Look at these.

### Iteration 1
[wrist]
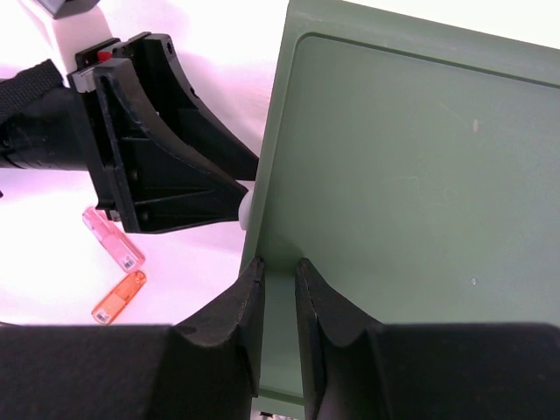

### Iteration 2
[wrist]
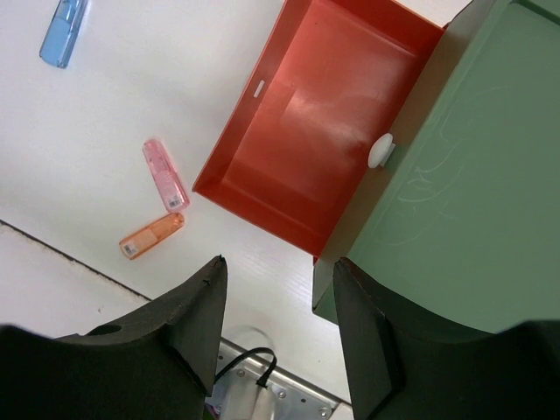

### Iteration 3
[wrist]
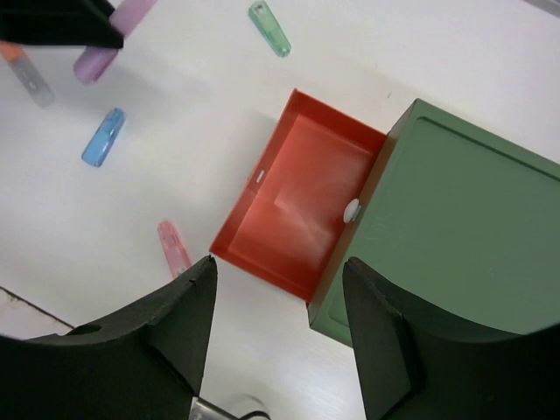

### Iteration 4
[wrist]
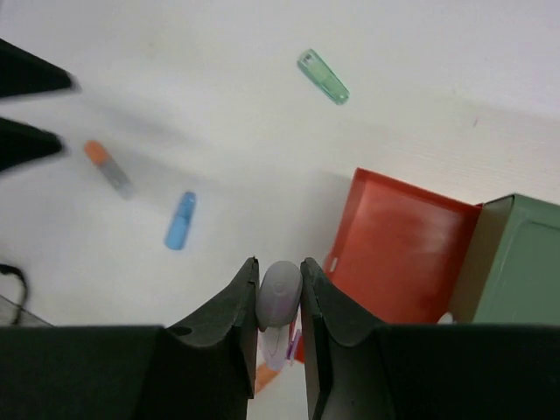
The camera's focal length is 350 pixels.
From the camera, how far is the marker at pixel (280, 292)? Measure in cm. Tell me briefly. The depth is 12.2cm.
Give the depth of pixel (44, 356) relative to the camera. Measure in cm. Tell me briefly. Maybe 3.2cm.
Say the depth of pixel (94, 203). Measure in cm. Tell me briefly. 54.3cm from the camera.
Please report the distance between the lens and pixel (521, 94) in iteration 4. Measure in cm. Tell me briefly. Estimated at 38.6cm.
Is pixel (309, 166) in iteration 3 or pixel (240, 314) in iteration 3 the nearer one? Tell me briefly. Pixel (309, 166) in iteration 3 is closer to the camera.
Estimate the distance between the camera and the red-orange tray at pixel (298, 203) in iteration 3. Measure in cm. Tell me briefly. That's 39.1cm.
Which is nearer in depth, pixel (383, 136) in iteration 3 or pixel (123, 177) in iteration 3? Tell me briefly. Pixel (383, 136) in iteration 3, it seems.
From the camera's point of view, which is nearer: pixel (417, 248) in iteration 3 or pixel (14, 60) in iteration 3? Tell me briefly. Going with pixel (417, 248) in iteration 3.
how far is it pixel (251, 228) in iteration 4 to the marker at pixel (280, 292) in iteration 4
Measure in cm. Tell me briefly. Estimated: 35.1cm.
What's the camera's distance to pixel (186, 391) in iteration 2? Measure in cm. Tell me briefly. Approximately 8.5cm.
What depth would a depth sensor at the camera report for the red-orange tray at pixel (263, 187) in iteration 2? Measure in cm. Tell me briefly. Roughly 31.6cm from the viewpoint.
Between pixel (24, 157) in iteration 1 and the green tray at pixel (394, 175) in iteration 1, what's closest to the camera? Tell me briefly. The green tray at pixel (394, 175) in iteration 1 is closest.
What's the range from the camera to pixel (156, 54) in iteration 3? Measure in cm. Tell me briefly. Close to 48.6cm.
